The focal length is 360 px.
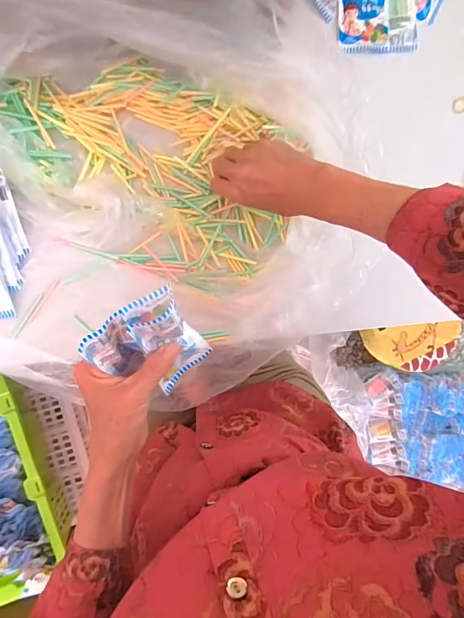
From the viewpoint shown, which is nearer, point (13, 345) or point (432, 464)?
point (13, 345)

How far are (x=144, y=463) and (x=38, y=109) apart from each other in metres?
0.477

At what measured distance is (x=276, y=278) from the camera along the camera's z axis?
1.444 ft

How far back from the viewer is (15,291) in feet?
1.386

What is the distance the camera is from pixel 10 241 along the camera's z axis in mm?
421

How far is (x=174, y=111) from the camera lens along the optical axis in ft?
1.507

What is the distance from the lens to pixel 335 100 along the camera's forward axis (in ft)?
1.248

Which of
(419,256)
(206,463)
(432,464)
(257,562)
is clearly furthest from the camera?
(432,464)

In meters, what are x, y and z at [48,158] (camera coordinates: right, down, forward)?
(-0.225, -0.182, 0.440)

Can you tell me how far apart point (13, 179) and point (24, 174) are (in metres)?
0.014

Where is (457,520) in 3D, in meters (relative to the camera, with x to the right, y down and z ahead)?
(0.132, 0.126, 0.212)

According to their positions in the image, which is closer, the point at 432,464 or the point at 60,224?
the point at 60,224

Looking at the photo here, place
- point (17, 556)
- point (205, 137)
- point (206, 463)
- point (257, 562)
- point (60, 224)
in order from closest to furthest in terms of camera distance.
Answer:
1. point (257, 562)
2. point (206, 463)
3. point (60, 224)
4. point (205, 137)
5. point (17, 556)

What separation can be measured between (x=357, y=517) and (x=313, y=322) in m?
0.224

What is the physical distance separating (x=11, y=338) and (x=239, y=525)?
0.341 meters

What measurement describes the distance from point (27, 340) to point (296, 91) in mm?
416

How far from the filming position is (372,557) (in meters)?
0.212

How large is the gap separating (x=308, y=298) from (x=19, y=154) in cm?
37.0

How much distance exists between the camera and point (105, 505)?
296 mm

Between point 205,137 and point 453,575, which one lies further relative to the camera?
point 205,137

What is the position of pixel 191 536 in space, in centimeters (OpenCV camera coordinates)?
(-3.2, 18.1, 27.1)

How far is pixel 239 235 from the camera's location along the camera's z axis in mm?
457

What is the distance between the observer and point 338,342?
0.963 m
